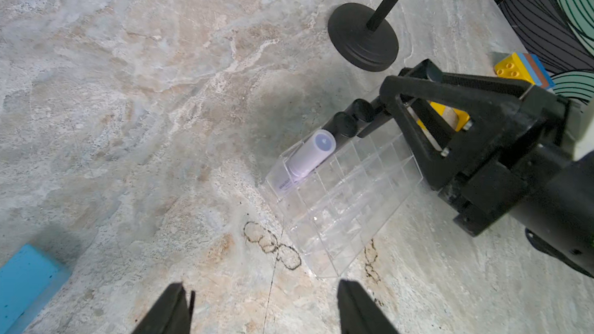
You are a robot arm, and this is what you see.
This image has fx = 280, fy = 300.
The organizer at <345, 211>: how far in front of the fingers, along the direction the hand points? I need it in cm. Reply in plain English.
About 16.2cm along the axis.
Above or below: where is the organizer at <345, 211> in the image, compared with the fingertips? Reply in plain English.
In the image, the organizer at <345, 211> is above the fingertips.
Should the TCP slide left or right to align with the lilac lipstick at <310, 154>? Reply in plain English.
Right.
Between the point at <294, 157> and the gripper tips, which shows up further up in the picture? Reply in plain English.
The point at <294, 157> is further up in the picture.
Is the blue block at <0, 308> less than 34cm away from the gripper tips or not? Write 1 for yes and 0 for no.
1
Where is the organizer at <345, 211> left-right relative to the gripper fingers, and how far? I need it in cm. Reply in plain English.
8.4cm to the right or so.
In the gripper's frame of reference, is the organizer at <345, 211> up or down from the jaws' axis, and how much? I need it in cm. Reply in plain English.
It's 10.6cm down in the gripper's frame.
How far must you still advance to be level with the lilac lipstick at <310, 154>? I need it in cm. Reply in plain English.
9.9cm in the pointing direction.
